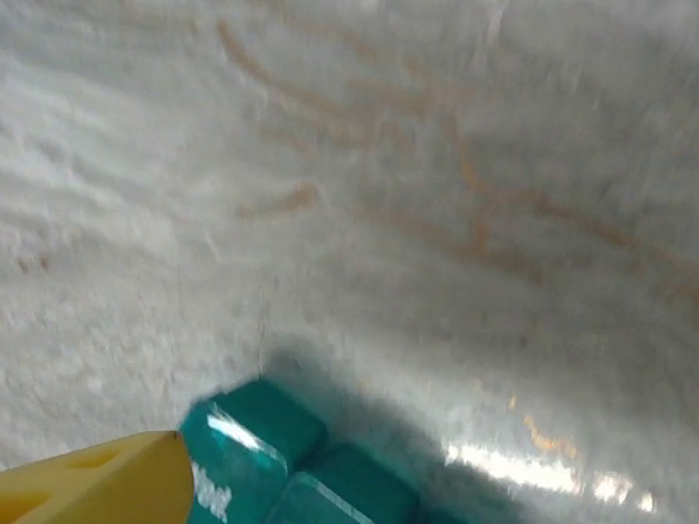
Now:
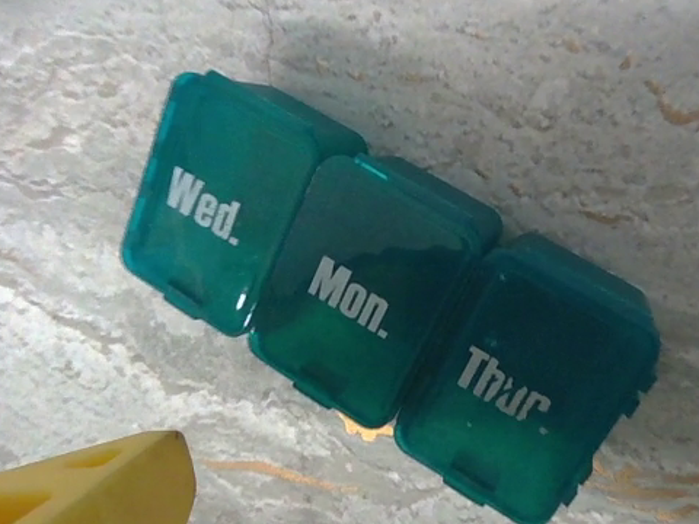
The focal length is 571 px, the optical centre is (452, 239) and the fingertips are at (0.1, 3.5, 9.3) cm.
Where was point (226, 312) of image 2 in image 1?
out of view
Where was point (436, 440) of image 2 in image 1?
out of view
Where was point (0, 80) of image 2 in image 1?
[43, 329]
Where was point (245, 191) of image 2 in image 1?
[237, 482]
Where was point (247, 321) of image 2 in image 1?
out of view
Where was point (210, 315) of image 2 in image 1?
out of view
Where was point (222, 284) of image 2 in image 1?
out of view
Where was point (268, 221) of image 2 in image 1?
[251, 506]
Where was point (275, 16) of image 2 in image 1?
[268, 325]
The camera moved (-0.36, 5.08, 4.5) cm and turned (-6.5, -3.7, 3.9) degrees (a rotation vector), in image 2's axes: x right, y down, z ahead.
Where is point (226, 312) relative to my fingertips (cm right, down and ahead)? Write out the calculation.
Same point in image 1: out of view, so can't triangulate
Depth ~ 9.7 cm
Right of the camera = (x - centre x) * depth / focal length = (226 - 452) * 9.7 / 571 = -3.8 cm
Down from the camera = (y - centre y) * depth / focal length = (312 - 239) * 9.7 / 571 = 1.2 cm
Offset = (right, down, depth) - fingertips = (-3.8, 1.2, 9.7) - (0.1, 3.5, 9.3) = (-3.9, -2.3, 0.4) cm
If I closed now, would that point be between the fingertips? no
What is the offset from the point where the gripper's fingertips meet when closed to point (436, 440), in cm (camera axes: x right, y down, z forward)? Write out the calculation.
Same point in image 1: out of view, so can't triangulate
Depth ~ 9.1 cm
Right of the camera = (x - centre x) * depth / focal length = (436 - 452) * 9.1 / 571 = -0.3 cm
Down from the camera = (y - centre y) * depth / focal length = (440 - 239) * 9.1 / 571 = 3.2 cm
Offset = (right, down, depth) - fingertips = (-0.3, 3.2, 9.1) - (0.1, 3.5, 9.3) = (-0.4, -0.3, -0.2) cm
If I closed now, would that point be between the fingertips? yes
